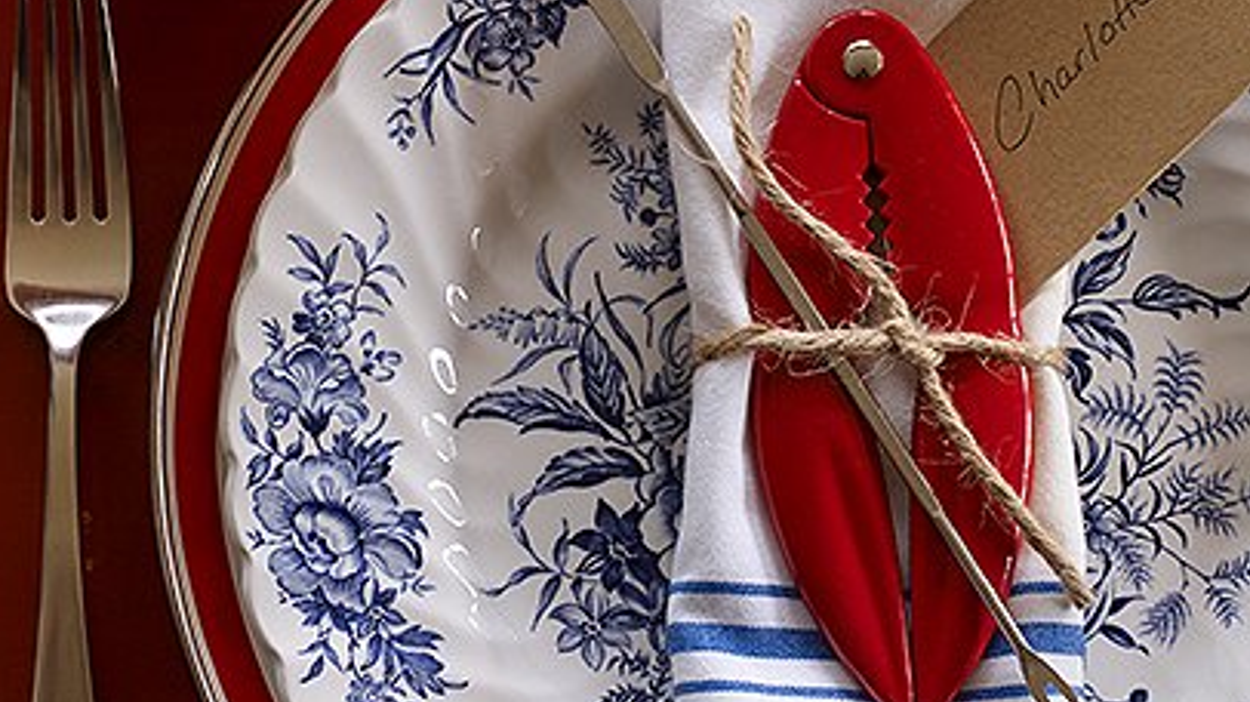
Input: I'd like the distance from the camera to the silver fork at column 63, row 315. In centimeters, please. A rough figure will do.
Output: 75
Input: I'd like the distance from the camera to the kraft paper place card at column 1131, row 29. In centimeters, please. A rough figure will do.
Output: 71
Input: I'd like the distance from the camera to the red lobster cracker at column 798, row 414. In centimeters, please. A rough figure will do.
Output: 70
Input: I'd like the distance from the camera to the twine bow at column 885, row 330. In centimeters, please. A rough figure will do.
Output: 70
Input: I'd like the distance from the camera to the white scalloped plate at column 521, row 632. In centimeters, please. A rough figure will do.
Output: 73
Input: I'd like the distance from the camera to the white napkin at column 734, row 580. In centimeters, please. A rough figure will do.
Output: 70
